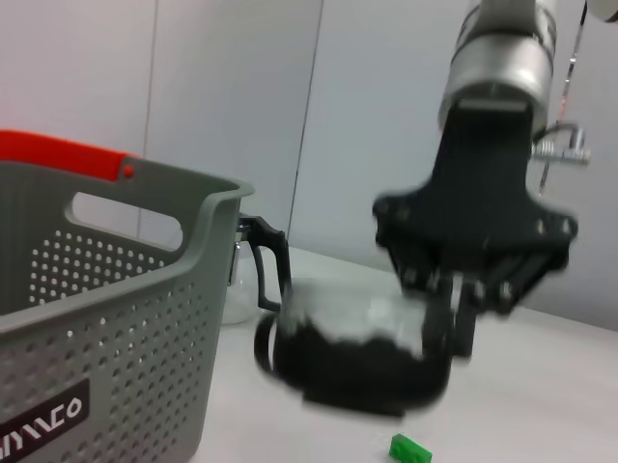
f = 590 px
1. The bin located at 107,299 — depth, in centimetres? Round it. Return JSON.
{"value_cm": 26}
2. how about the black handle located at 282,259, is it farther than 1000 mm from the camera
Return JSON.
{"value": false}
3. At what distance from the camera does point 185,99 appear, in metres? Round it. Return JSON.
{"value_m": 0.71}
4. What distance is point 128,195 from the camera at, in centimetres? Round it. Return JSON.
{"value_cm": 45}
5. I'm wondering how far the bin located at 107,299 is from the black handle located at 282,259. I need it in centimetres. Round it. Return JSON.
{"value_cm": 39}
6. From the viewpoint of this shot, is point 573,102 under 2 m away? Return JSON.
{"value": true}
